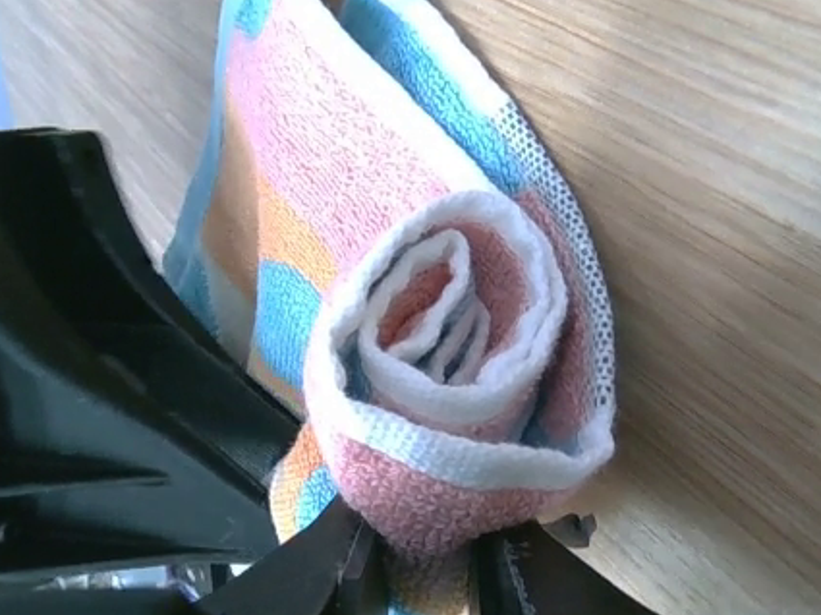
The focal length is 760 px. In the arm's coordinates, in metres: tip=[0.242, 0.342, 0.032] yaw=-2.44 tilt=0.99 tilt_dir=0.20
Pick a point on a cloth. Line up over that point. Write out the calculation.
Cloth: pixel (379, 204)
Where the gripper would land: (513, 449)
Offset right in the picture ≈ -0.024 m
Offset up in the picture ≈ 0.049 m
Picture right, in the arm's axes = (cos(yaw), sin(yaw)) = (cos(-2.44), sin(-2.44)) = (-0.764, -0.645)
Picture up, in the arm's axes = (-sin(yaw), cos(yaw)) = (0.645, -0.764)
Move = offset right · picture right + offset up · picture up = -0.024 · (-0.764, -0.645) + 0.049 · (0.645, -0.764) = (0.050, -0.022) m
Target = tip + move = (0.242, 0.342) + (0.050, -0.022) = (0.292, 0.320) m
Length of the move = √(0.050² + (-0.022)²) = 0.055 m
Lined up to begin with (within 0.02 m)? 0.055 ≥ 0.02, so no
